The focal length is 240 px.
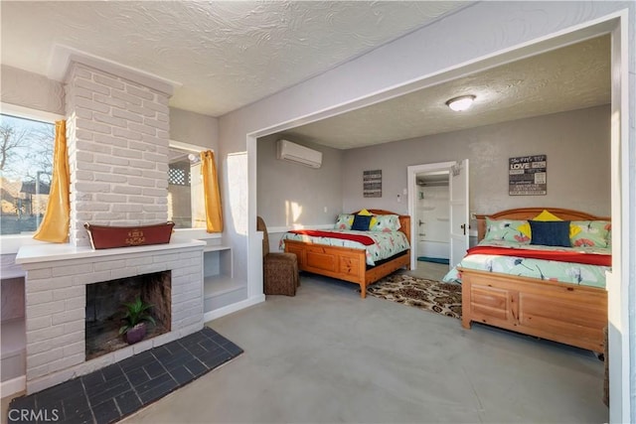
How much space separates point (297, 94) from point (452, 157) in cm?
314

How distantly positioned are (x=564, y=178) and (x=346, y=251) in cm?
327

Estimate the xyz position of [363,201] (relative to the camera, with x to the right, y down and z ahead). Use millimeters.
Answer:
(1033, -250, 5449)

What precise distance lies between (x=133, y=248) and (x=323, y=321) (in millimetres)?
1969

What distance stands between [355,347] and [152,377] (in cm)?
161

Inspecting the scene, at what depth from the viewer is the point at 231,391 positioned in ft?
5.36

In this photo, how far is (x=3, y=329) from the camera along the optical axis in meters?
1.94

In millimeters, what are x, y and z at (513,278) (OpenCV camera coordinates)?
(1846, 629, 2254)

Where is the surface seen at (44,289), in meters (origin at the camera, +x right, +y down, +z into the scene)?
(-1.91, 0.54, 1.66)

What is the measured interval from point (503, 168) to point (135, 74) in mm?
4977

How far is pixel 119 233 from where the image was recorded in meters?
2.03

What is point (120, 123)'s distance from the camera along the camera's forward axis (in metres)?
2.25

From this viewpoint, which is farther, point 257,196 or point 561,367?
point 257,196

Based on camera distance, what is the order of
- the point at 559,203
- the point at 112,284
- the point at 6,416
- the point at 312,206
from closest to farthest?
1. the point at 6,416
2. the point at 112,284
3. the point at 559,203
4. the point at 312,206

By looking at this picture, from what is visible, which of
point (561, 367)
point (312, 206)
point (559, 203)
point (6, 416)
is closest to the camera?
point (6, 416)

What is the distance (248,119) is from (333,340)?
271cm

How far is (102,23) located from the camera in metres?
1.64

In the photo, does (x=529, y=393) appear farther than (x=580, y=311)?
No

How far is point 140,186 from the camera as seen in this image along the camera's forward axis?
2.38m

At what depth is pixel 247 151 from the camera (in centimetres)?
305

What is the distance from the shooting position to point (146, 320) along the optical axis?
2.29 metres

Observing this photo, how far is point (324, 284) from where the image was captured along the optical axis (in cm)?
393
